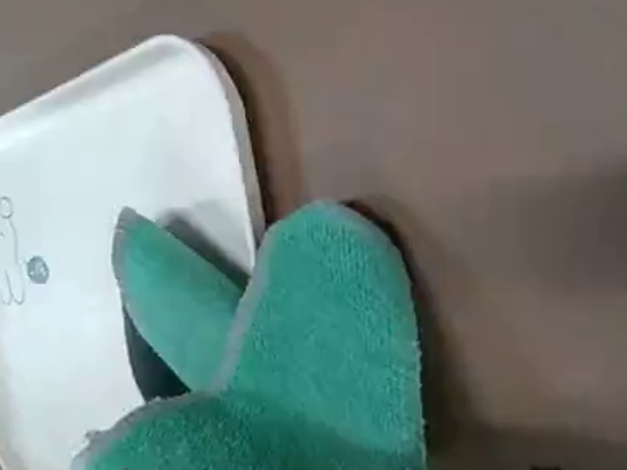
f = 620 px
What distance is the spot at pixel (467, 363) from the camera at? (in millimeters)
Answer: It's 173 mm away.
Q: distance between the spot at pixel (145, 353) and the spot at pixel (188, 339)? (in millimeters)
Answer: The distance is about 49 mm.
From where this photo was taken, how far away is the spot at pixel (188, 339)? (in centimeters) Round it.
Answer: It's roughly 22 cm from the lens.
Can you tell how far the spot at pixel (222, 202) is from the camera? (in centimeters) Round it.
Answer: About 24 cm from the camera.
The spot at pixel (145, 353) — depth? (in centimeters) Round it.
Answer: The spot at pixel (145, 353) sits about 26 cm away.
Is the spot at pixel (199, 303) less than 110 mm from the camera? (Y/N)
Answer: N
